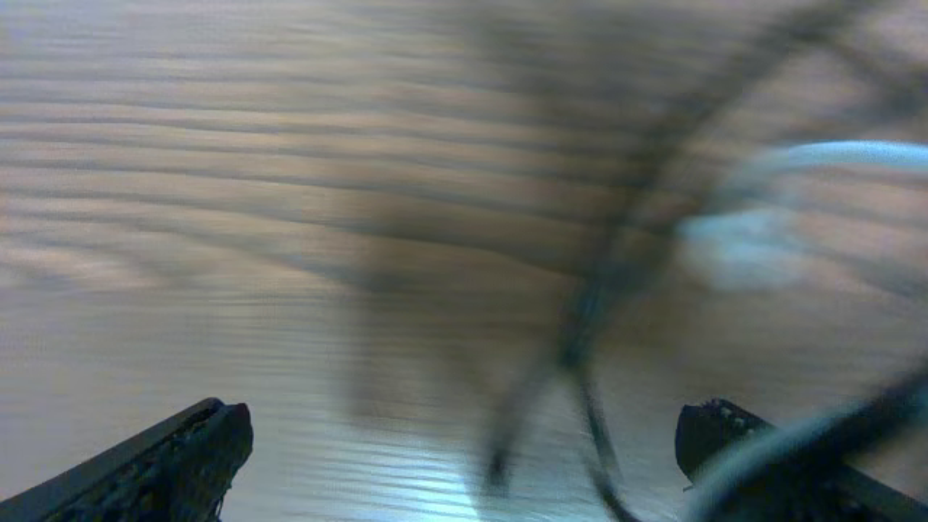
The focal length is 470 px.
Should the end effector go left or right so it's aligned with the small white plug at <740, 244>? right
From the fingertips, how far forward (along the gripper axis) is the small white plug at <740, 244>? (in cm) approximately 7.3 cm
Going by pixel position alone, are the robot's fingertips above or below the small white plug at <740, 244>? below
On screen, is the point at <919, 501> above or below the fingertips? below
